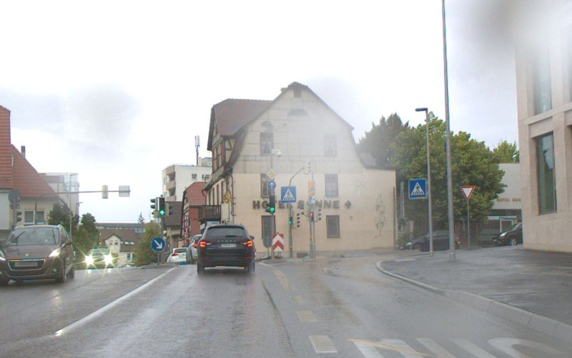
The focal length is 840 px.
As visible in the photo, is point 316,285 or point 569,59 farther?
point 316,285

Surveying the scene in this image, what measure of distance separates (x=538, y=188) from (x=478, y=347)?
27452mm

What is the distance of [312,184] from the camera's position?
5473 cm

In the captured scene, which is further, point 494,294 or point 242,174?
point 242,174

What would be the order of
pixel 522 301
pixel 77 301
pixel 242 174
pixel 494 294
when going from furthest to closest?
pixel 242 174, pixel 77 301, pixel 494 294, pixel 522 301

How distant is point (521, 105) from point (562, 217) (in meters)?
5.61

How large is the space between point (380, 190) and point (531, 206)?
99.1ft

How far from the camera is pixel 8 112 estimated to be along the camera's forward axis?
207 feet

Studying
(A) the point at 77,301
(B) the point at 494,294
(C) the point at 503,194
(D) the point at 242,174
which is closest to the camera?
(B) the point at 494,294

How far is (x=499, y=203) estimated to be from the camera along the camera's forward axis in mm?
74711

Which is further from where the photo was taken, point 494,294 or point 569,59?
point 569,59

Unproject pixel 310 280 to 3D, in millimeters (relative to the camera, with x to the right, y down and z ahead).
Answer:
(1140, 4542, 39385)

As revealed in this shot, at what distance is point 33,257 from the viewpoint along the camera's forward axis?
23.2m

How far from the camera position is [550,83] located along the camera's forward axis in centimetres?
3487

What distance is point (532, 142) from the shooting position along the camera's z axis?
3601 cm

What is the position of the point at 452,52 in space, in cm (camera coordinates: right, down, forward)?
(707, -510, 3577)

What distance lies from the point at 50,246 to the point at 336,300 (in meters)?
16.9

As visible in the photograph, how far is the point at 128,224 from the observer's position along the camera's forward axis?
3476cm

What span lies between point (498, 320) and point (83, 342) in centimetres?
596

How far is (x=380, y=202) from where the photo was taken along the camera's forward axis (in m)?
65.7

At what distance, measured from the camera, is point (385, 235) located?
6542cm

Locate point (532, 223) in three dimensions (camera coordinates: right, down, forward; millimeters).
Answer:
(10520, 1816, 35776)

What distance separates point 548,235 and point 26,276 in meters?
21.2
